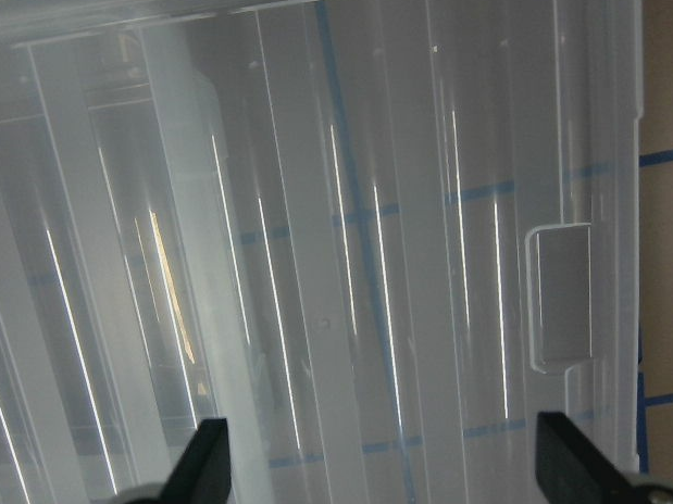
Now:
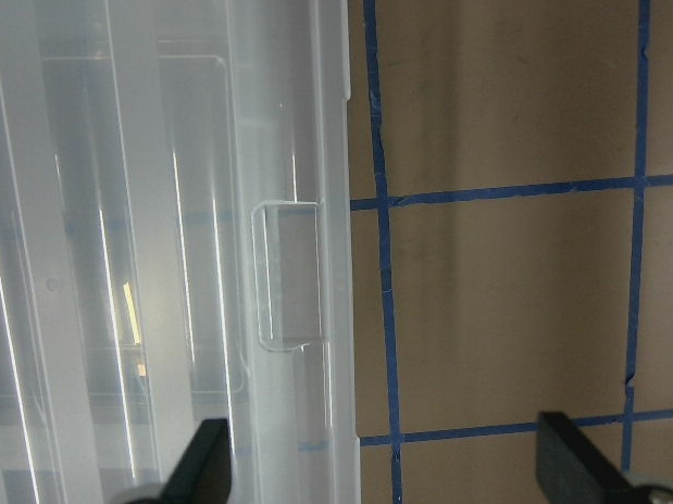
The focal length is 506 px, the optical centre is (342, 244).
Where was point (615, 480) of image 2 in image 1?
on the gripper
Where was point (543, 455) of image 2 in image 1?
on the gripper
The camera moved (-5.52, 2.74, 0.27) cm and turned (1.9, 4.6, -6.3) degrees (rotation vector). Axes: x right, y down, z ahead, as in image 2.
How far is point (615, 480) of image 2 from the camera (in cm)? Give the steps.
In image 1: it moves with the camera, so can't triangulate
Depth ≈ 11.1 cm
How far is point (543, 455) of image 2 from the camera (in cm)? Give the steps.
In image 1: it moves with the camera, so can't triangulate
Depth ≈ 14.1 cm
